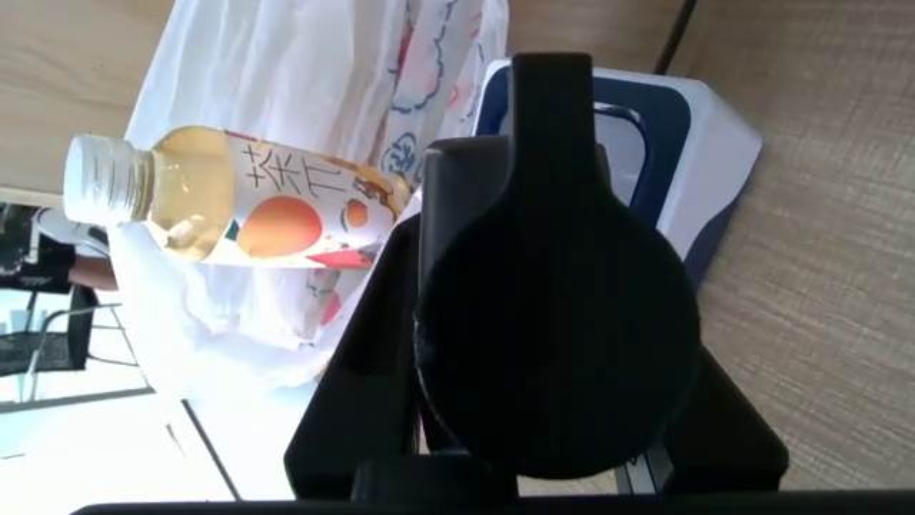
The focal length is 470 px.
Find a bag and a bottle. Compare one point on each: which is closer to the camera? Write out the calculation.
Bag: at (340, 77), depth ~ 34.6 cm
Bottle: at (243, 200), depth ~ 22.4 cm
Comparison: 22.4 < 34.6
Closer: bottle
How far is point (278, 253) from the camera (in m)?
0.252
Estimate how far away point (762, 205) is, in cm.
17.8
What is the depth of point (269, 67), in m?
0.311
